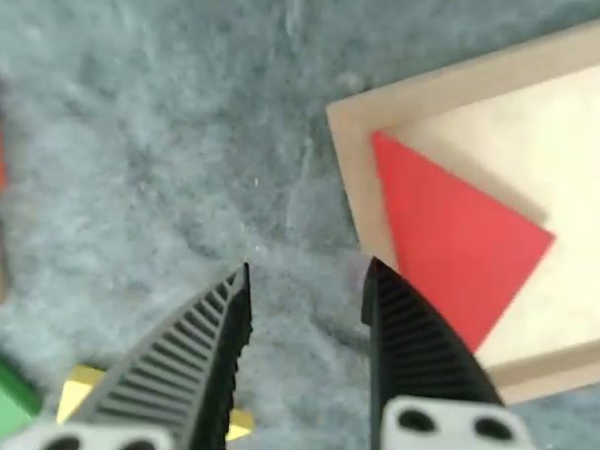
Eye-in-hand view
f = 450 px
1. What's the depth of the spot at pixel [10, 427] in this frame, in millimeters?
About 161 mm.
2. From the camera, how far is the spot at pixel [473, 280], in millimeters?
I'd estimate 149 mm.
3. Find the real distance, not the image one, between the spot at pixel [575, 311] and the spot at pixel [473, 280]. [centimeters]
Somewhere around 4.8 cm.
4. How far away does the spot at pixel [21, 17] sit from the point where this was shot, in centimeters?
Close to 11.7 cm.
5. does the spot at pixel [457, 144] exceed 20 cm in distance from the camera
No.
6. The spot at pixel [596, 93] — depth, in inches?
The depth is 5.2 in.
